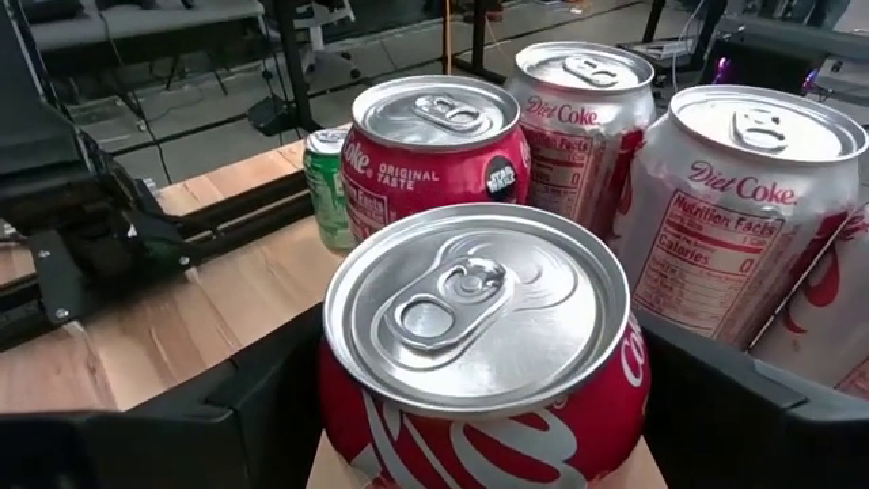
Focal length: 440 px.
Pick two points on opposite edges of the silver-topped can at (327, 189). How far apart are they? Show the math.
Actual size: about 12.8 cm
Endpoints: (323, 129), (331, 248)
Size in pixels = sqrt((331 - 323)^2 + (248 - 129)^2) = 119 px
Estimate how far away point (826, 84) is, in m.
2.450
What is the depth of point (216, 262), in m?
0.474
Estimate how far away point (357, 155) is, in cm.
13.4
